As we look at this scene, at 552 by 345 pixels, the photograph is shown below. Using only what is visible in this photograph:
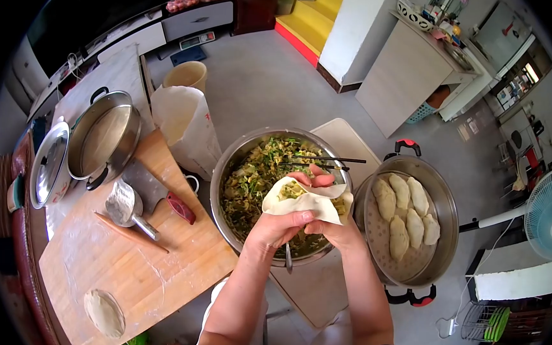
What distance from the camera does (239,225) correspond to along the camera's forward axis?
0.447m

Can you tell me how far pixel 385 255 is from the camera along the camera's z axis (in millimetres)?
422

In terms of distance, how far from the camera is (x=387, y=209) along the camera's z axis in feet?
1.446

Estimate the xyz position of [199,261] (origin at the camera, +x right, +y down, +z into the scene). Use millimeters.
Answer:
(-187, 210, 414)

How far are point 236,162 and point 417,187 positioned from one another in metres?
0.519

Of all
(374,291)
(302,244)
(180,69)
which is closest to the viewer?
(374,291)

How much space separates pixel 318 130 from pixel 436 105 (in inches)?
45.25

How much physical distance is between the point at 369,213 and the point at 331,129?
322 mm

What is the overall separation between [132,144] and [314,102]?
3.625 ft

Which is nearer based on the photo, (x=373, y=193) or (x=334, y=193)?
(x=334, y=193)

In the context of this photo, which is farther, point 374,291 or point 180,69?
point 180,69

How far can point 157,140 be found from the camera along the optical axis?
1.746ft

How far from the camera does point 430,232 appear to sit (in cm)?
40.7

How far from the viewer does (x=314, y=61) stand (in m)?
1.360

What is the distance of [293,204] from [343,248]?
0.134 m

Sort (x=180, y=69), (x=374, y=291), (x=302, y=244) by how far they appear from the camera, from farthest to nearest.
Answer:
(x=180, y=69)
(x=302, y=244)
(x=374, y=291)

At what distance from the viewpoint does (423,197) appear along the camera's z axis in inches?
17.30

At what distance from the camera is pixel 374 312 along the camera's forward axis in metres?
0.261

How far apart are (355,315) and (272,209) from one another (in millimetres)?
272

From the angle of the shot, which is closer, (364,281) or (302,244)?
(364,281)

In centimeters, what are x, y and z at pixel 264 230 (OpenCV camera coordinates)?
(-1.9, 9.1, 30.0)

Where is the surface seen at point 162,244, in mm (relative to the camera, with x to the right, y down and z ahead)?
(-291, 176, 413)

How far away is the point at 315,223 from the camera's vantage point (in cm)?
29.5
